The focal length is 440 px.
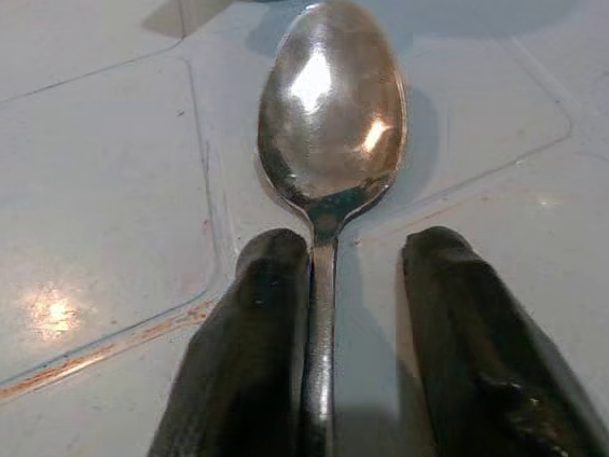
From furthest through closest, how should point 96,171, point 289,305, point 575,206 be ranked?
point 96,171, point 575,206, point 289,305

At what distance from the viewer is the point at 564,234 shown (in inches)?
4.03

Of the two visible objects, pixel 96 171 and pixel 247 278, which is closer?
pixel 247 278

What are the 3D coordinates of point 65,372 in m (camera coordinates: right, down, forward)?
(-0.052, 0.031, 0.096)

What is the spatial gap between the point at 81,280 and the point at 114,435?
0.039m

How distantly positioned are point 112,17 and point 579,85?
0.169 metres

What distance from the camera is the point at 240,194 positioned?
116 mm

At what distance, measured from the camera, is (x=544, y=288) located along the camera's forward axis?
0.095 m

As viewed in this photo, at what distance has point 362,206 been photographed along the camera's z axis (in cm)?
11.3

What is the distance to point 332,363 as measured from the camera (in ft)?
0.294

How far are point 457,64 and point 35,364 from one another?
0.141 m

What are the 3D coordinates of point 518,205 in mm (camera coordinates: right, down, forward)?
(53, -6, 108)

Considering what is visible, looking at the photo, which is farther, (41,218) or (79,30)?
(79,30)

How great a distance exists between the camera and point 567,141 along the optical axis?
0.117 meters

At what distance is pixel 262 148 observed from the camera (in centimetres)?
12.4

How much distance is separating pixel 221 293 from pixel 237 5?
122 millimetres

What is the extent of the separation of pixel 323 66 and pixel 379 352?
0.261ft

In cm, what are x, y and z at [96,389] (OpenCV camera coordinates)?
(-4.4, 3.4, 9.3)

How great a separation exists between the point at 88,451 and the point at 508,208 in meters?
0.106

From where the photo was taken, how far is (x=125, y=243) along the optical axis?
113mm

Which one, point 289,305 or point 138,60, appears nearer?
point 289,305

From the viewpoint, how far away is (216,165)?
0.122 meters

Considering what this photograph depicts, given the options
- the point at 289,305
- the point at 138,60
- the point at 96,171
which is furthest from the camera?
the point at 138,60
